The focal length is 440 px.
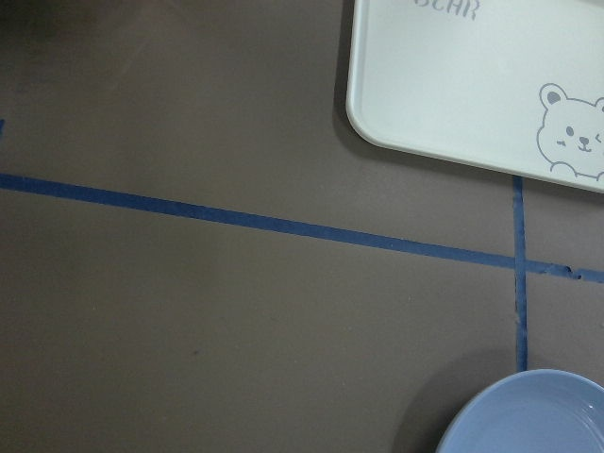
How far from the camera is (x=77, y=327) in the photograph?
27.6cm

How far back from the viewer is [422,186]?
13.99 inches

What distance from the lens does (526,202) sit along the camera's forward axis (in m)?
0.377

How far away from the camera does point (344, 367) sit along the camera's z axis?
0.310 meters

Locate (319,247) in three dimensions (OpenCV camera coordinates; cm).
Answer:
(1.3, 1.4, 32.4)

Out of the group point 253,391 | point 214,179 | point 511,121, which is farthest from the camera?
point 511,121

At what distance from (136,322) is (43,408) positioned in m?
0.071

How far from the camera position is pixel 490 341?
0.341 m

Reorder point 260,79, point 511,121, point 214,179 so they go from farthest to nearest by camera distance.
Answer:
1. point 511,121
2. point 260,79
3. point 214,179

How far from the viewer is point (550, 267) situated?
369mm

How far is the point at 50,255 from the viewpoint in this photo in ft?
0.923

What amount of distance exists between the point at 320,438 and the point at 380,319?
92 millimetres

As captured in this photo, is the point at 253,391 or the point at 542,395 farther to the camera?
the point at 542,395

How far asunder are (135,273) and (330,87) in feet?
0.676

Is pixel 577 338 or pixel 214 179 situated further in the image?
pixel 577 338

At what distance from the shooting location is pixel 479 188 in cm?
36.8

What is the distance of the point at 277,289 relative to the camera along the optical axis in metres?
0.310

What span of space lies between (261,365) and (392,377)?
0.312 feet

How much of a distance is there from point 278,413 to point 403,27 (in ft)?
1.075

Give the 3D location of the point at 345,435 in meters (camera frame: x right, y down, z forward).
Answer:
(0.030, 0.141, 0.300)

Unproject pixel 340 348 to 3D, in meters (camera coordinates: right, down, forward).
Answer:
(0.027, 0.085, 0.312)

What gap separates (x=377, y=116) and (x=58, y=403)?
0.301 metres

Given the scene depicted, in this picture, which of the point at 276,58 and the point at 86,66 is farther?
the point at 276,58
